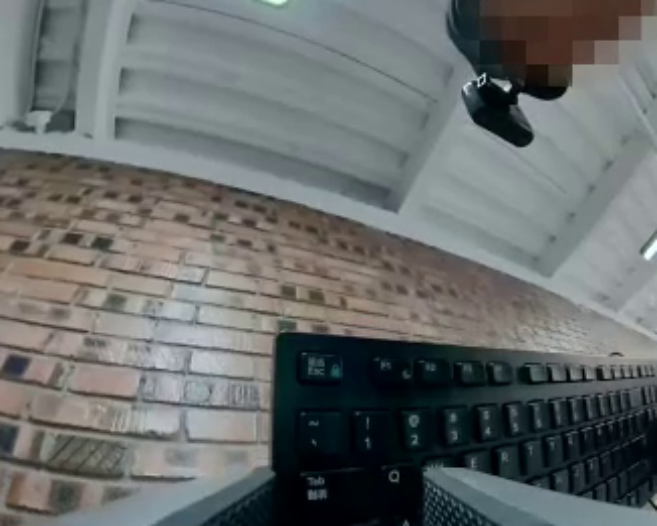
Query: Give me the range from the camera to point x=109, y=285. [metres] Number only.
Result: 0.570
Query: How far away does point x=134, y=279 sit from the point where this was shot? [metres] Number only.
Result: 0.609
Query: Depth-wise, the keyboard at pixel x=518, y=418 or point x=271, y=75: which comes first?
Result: keyboard at pixel x=518, y=418
